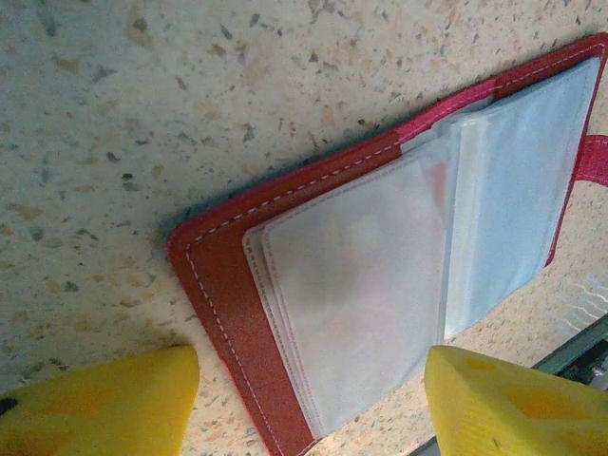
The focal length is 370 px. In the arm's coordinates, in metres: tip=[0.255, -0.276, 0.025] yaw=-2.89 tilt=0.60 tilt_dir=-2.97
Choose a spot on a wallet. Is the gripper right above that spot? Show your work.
Wallet: at (362, 275)
Where the gripper would land: (294, 345)
Error right in the image ≈ 0.020 m
Error up in the image ≈ 0.015 m
Image right, in the arm's axes = (cos(yaw), sin(yaw)) = (cos(-2.89), sin(-2.89)) = (-0.969, -0.249)
Image up, in the arm's axes = (-sin(yaw), cos(yaw)) = (0.249, -0.969)
Move = error right × image right + error up × image up = 0.020 × (-0.969, -0.249) + 0.015 × (0.249, -0.969) = (-0.016, -0.020) m
Goal = tip + move = (0.255, -0.276) + (-0.016, -0.020) = (0.239, -0.296) m
Length of the move = √((-0.016)² + (-0.020)²) = 0.026 m
Lined up (within 0.02 m)? 0.026 ≥ 0.02, so no
